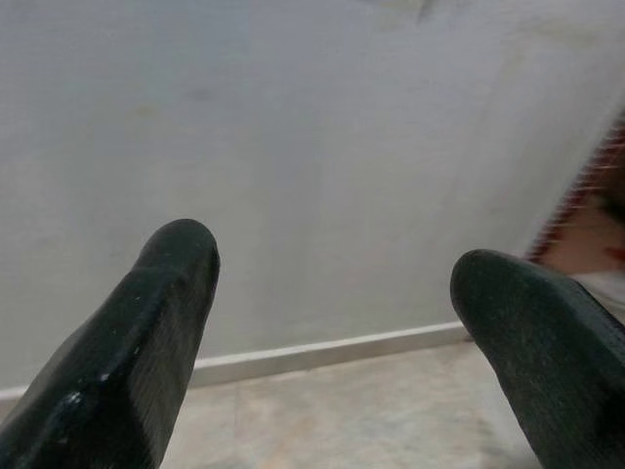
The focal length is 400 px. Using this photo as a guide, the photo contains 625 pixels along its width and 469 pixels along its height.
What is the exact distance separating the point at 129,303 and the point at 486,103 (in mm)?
717

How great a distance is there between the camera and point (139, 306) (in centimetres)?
6.4

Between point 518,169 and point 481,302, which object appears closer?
point 481,302

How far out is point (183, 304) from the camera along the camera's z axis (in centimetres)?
7.5

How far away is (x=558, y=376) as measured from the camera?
67mm

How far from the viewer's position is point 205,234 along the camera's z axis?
0.10 m

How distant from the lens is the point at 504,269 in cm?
8.7

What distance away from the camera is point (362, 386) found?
0.97 meters

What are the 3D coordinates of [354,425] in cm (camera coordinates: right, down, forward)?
(9.4, 43.8, 89.0)

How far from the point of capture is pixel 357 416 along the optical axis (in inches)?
35.60

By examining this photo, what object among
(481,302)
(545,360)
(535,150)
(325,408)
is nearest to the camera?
(545,360)

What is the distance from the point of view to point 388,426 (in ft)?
2.96

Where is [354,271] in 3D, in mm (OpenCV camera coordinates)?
(85, 82, 815)

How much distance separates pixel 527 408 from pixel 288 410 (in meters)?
0.90

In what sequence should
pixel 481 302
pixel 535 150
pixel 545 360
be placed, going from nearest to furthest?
pixel 545 360 → pixel 481 302 → pixel 535 150

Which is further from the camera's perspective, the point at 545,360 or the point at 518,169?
the point at 518,169

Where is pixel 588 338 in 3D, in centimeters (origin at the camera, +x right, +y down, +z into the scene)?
(4.4, 1.7, 6.3)

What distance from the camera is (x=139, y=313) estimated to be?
0.207 feet

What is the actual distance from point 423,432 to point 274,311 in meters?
0.45

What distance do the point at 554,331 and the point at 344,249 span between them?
70.6cm

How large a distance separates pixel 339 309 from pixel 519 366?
31.90 inches

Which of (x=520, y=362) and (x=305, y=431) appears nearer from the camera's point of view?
(x=520, y=362)

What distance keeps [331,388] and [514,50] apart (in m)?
0.78
